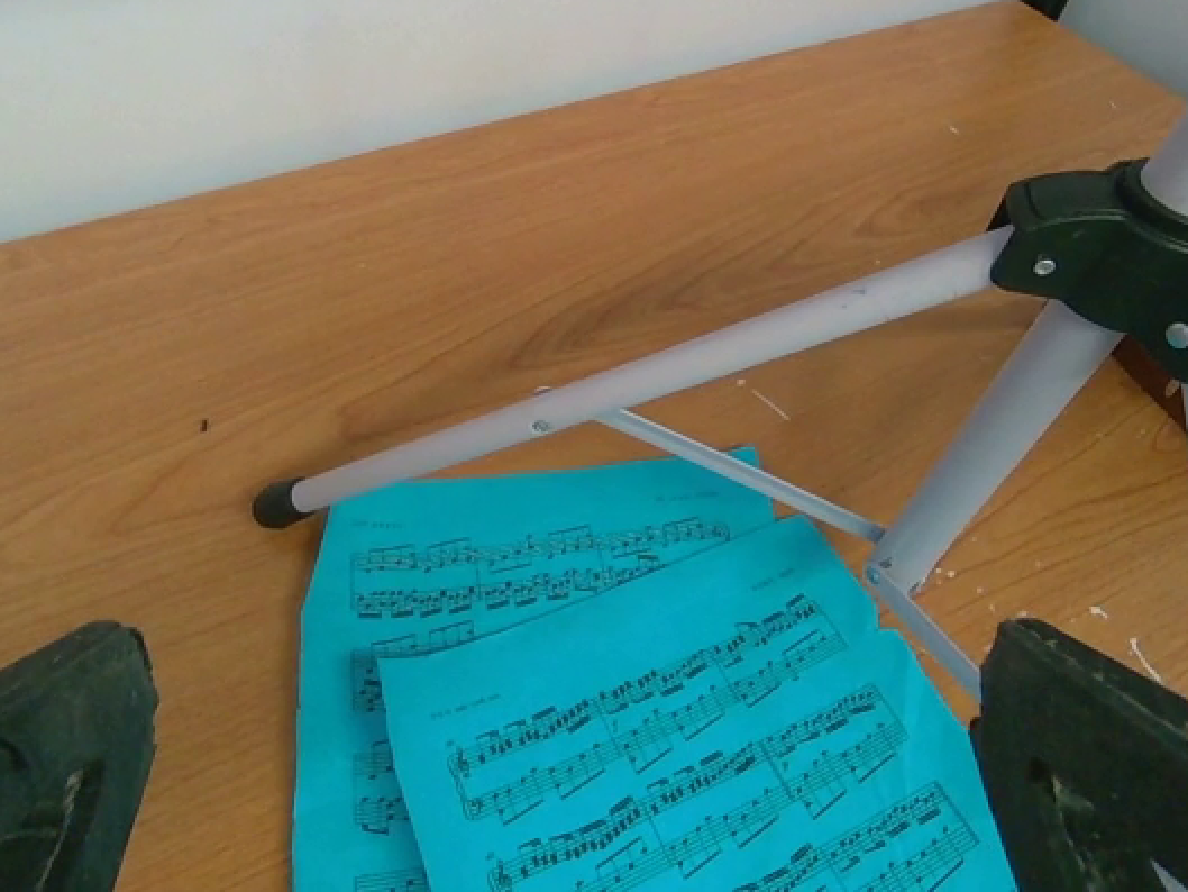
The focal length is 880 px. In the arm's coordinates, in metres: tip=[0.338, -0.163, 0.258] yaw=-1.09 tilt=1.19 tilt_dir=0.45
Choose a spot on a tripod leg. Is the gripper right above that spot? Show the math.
Tripod leg: at (1063, 351)
Spot straight below the gripper: below the image
Offset right in the image ≈ 0.133 m
Offset up in the image ≈ 0.114 m
Image right, in the arm's axes = (cos(yaw), sin(yaw)) = (cos(-1.09), sin(-1.09)) = (0.462, -0.887)
Image up, in the arm's axes = (-sin(yaw), cos(yaw)) = (0.887, 0.462)
Move = offset right × image right + offset up × image up = 0.133 × (0.462, -0.887) + 0.114 × (0.887, 0.462) = (0.163, -0.065) m
Goal = tip + move = (0.338, -0.163) + (0.163, -0.065) = (0.501, -0.228) m
Distance to move = √(0.163² + (-0.065)²) = 0.175 m
Lined up (within 0.02 m)? 0.175 ≥ 0.02, so no
